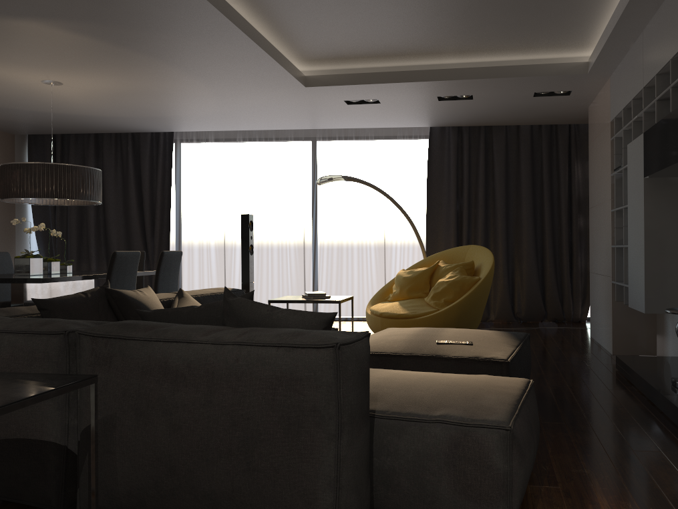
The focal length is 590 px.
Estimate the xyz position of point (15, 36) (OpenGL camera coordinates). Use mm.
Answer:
(-2292, 1558, -4469)

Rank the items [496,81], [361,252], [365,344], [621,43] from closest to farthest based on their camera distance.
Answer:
[365,344] < [621,43] < [496,81] < [361,252]

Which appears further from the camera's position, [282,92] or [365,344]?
[282,92]

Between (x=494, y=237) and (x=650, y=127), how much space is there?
3689 millimetres

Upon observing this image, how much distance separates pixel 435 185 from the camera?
7.46 metres

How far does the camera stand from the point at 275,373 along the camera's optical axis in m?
1.88

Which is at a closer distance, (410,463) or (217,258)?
(410,463)

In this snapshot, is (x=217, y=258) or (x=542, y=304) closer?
(x=542, y=304)

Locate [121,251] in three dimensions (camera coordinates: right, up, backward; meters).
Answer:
(-1.75, 0.02, -5.02)

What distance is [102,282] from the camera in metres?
8.28

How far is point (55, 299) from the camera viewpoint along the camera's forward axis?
3106 mm

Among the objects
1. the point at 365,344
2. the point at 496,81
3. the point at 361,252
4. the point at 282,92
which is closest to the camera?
the point at 365,344

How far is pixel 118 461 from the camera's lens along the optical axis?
209 centimetres

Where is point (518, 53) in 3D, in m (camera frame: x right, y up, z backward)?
(1.58, 1.78, -5.03)

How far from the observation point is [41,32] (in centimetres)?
437

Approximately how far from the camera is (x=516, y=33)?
4564 mm

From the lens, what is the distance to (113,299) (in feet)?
11.0

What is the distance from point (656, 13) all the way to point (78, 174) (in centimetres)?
478

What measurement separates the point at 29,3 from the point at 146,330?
2759 millimetres

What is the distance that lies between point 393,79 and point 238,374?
4.09 meters

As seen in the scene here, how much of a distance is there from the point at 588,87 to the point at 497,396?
4.23 m

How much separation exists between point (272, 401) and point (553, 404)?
2.29 m

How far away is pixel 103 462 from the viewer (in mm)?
2128
